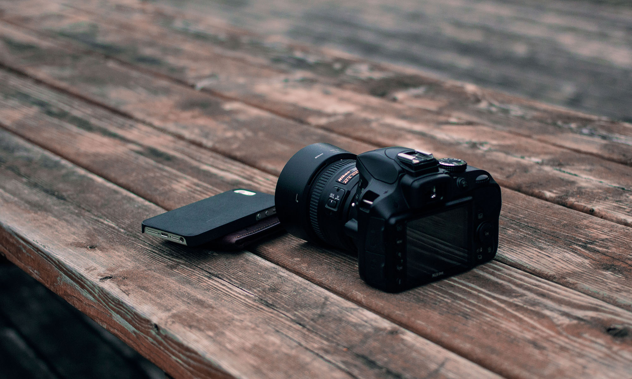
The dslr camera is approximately 11 centimetres in width.
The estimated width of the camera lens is 8 centimetres.
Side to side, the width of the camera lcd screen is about 5 centimetres.
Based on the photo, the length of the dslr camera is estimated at 17 centimetres.
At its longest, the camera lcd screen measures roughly 7 centimetres.
